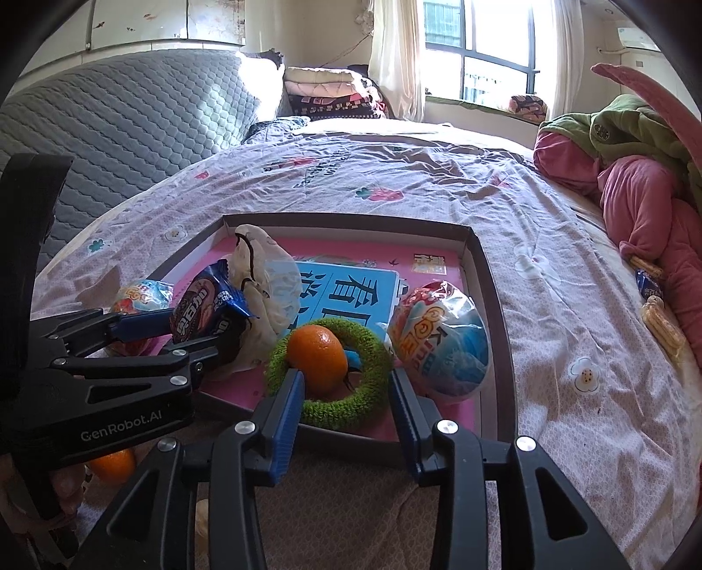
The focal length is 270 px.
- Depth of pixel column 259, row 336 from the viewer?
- 15 cm.
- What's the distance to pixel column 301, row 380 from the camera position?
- 11 cm.
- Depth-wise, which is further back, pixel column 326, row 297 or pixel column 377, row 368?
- Pixel column 326, row 297.
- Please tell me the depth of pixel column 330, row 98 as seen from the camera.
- 141 cm.
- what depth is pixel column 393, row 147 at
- 60 cm.
